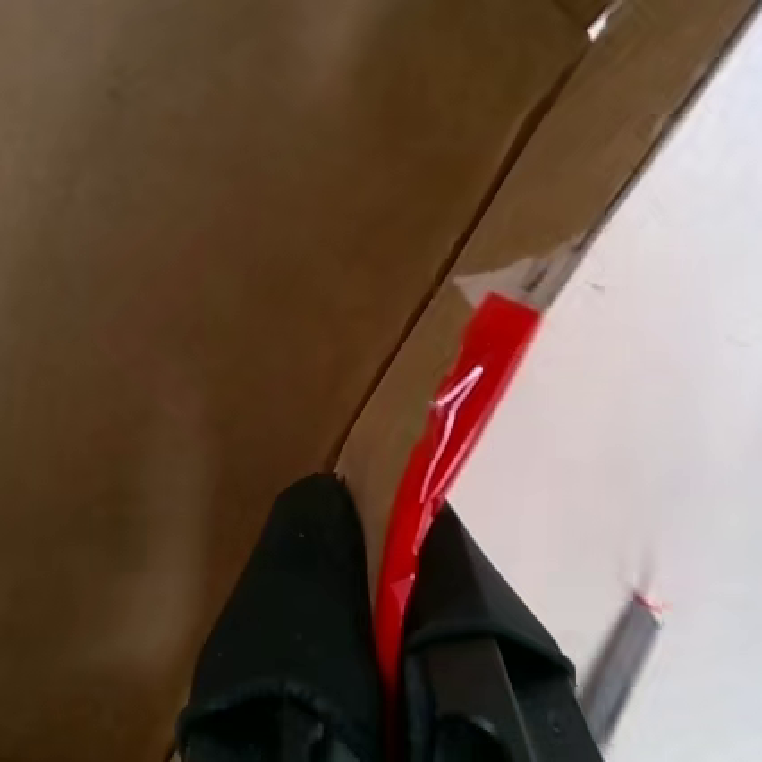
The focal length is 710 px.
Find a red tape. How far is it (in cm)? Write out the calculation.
Position in the image: (471, 385)
Edge pixels: (375, 638), (511, 297)
Apparent size = √((511 - 375)² + (638 - 297)²) = 367 px
Real size ≈ 3.3 cm
Depth = focal length × real size / apparent size = 710 × 3.3 / 367 = 6.4 cm
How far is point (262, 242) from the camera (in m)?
0.124
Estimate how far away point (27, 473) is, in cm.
12.6
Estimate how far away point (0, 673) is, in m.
0.134
